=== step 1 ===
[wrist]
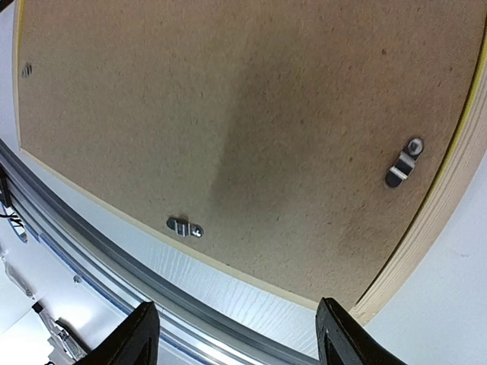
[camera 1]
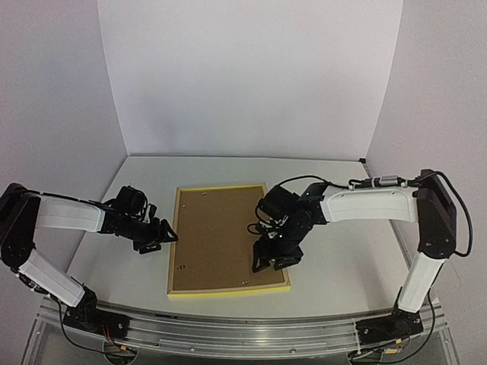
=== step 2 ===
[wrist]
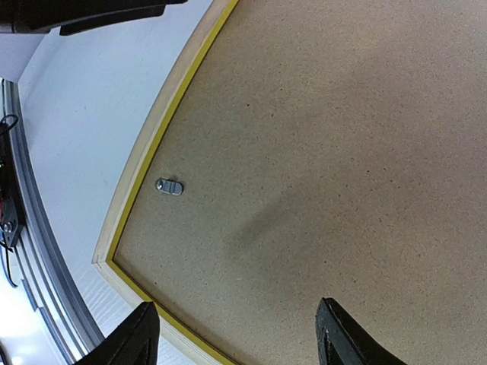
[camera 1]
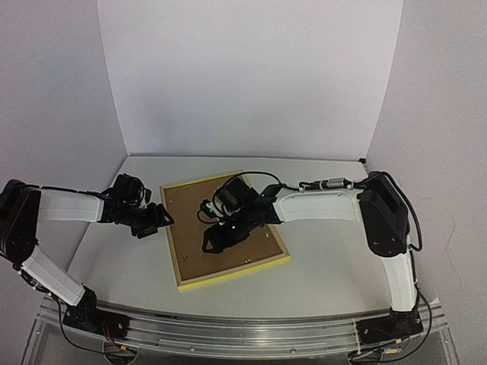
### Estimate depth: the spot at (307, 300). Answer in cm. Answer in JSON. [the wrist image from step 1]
{"estimate_cm": 13.5}

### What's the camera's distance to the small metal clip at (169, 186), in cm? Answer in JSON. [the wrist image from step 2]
{"estimate_cm": 17.2}

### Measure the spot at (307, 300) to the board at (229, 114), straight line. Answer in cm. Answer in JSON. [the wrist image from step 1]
{"estimate_cm": 10.8}

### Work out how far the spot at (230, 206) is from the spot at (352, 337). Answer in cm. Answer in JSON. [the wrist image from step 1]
{"estimate_cm": 8.3}

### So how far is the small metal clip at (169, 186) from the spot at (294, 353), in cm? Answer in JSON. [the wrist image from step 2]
{"estimate_cm": 13.5}

